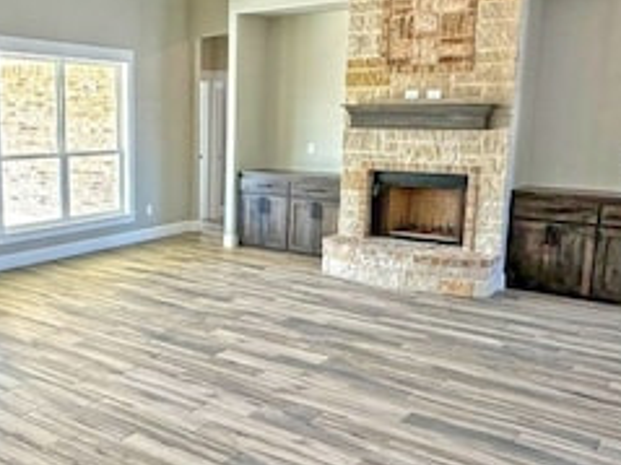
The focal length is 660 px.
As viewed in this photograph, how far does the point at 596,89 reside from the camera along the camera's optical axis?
6.46 m

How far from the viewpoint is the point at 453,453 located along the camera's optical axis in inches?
130

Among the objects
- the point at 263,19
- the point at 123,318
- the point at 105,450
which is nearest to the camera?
the point at 105,450

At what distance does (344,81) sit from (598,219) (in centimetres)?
278

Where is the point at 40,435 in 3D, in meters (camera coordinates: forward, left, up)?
(3.04, 1.35, -1.01)

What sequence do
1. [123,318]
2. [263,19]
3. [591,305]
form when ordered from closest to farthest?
[123,318] < [591,305] < [263,19]

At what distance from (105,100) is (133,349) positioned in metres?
4.03

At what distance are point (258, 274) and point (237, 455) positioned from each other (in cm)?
359

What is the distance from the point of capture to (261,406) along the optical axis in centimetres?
359

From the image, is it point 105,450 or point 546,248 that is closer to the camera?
point 105,450

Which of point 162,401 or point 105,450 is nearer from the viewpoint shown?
point 105,450

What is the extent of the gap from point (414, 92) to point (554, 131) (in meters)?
1.32

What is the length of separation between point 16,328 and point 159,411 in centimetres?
177

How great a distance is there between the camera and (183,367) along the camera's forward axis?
13.2ft

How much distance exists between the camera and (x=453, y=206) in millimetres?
6928

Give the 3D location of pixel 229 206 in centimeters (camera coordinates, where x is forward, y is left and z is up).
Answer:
(784, 103, 31)

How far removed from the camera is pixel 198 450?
306cm

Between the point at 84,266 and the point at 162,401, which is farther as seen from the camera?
the point at 84,266

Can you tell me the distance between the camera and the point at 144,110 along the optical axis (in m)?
7.71

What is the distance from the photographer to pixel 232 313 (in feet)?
17.1

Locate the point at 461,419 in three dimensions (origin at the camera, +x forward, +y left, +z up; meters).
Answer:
(3.67, -0.74, -0.98)

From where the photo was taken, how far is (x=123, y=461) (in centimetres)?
290

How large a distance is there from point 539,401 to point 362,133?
3.46m
